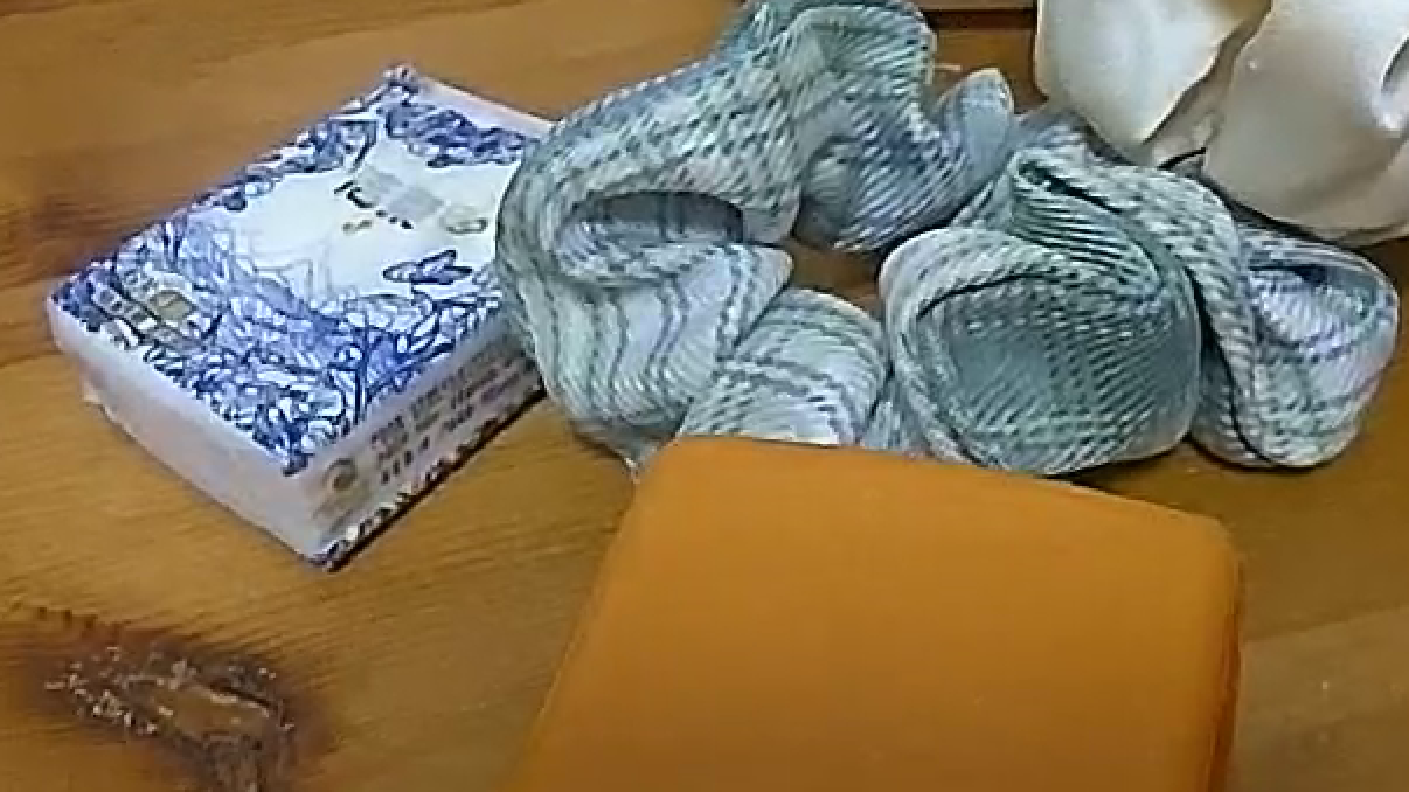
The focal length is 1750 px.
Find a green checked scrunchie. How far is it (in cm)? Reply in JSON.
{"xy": [1076, 302], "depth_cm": 16.6}
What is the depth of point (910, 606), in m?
0.13
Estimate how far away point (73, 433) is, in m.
0.20
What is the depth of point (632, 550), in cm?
13.9
